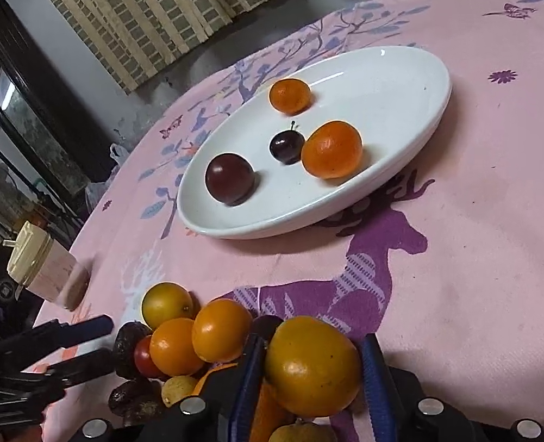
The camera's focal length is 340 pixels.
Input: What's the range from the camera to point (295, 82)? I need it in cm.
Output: 33.8 centimetres
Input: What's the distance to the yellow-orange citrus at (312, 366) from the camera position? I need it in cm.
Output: 10.3 centimetres
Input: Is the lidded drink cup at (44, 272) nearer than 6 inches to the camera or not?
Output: No
